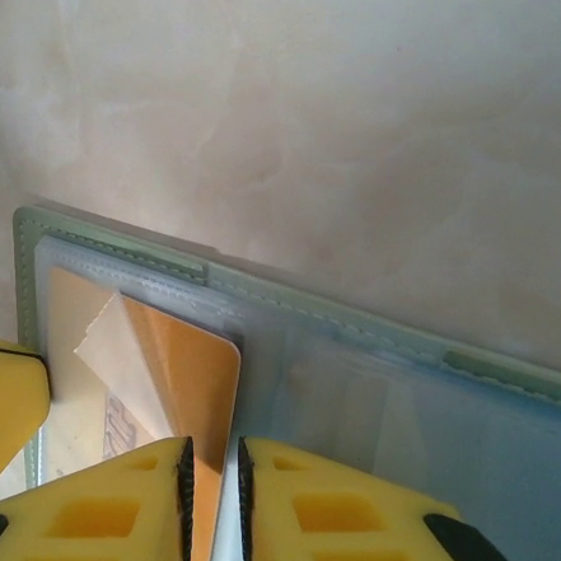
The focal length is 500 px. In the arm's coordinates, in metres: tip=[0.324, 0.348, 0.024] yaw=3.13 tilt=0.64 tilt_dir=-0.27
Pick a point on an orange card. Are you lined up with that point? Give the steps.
Orange card: at (195, 368)
Where the gripper would land if lowered vertically: (235, 445)
Gap right in the image ≈ -0.010 m
Gap up in the image ≈ 0.013 m
Image right, in the arm's axes = (cos(yaw), sin(yaw)) = (cos(3.13), sin(3.13)) = (-1.000, 0.012)
Image up, in the arm's axes = (-sin(yaw), cos(yaw)) = (-0.012, -1.000)
Move = gap right · image right + gap up · image up = -0.010 · (-1.000, 0.012) + 0.013 · (-0.012, -1.000) = (0.010, -0.013) m
Goal = tip + move = (0.324, 0.348) + (0.010, -0.013) = (0.334, 0.335) m
Length of the move = √(0.010² + (-0.013)²) = 0.016 m
Lined up (within 0.02 m)? 0.016 < 0.02, so yes
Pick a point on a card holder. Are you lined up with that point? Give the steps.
Card holder: at (379, 331)
Where the gripper would land if lowered vertically: (235, 445)
Gap right in the image ≈ 0.026 m
Gap up in the image ≈ 0.029 m
Image right, in the arm's axes = (cos(yaw), sin(yaw)) = (cos(3.13), sin(3.13)) = (-1.000, 0.012)
Image up, in the arm's axes = (-sin(yaw), cos(yaw)) = (-0.012, -1.000)
Move = gap right · image right + gap up · image up = 0.026 · (-1.000, 0.012) + 0.029 · (-0.012, -1.000) = (-0.026, -0.029) m
Goal = tip + move = (0.324, 0.348) + (-0.026, -0.029) = (0.298, 0.319) m
Length of the move = √((-0.026)² + (-0.029)²) = 0.039 m
Lined up (within 0.02 m)? 0.039 ≥ 0.02, so no
